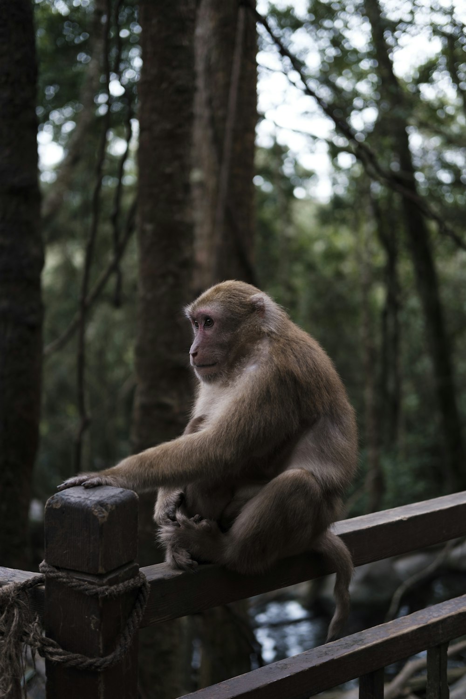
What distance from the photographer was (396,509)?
2.26 m

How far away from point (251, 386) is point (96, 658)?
3.12 feet

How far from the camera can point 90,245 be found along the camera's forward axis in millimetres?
3914

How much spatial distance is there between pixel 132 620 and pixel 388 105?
22.7 feet

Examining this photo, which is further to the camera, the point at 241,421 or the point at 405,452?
the point at 405,452

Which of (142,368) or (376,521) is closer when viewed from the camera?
(376,521)

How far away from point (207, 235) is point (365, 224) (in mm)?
7675

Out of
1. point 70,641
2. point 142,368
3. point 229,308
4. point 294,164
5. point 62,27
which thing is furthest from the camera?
point 294,164

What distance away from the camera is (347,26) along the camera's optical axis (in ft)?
22.2

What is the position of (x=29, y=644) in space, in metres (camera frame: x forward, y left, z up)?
(1.34, 0.41, -0.60)

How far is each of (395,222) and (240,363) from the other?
9.40m

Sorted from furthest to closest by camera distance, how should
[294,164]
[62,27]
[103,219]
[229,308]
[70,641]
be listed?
[294,164] > [103,219] > [62,27] > [229,308] > [70,641]

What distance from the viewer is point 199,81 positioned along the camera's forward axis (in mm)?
4828

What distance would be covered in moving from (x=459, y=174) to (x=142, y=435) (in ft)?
20.2

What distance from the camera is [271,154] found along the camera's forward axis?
10.8m

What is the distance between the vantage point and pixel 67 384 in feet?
34.0

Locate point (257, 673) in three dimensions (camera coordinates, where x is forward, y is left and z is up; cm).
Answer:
(161, -6, -79)

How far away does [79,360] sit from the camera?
398 centimetres

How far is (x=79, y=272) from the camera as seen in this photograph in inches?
407

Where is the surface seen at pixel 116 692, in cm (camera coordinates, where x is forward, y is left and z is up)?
(135, 24, -70)

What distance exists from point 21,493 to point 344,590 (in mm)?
1565

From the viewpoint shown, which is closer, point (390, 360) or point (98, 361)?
point (98, 361)

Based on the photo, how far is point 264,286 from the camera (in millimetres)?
12250
